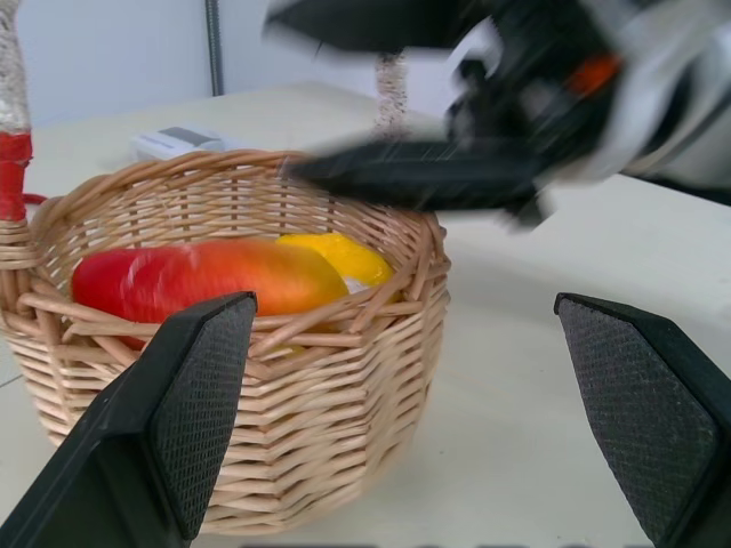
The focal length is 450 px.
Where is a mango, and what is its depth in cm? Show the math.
Position in the image: (211, 281)
Endpoints: (72, 289), (335, 271)
Span in pixels = sqrt((335 - 72)^2 + (289 - 271)^2) = 264 px
True span: about 11.4 cm
Depth = focal length * true span / span in pixels = 450 * 11.4 / 264 = 19.4 cm
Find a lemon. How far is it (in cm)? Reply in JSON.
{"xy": [336, 252], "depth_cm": 26.8}
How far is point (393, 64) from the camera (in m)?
0.210
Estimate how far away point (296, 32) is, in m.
0.160
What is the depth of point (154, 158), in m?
0.482
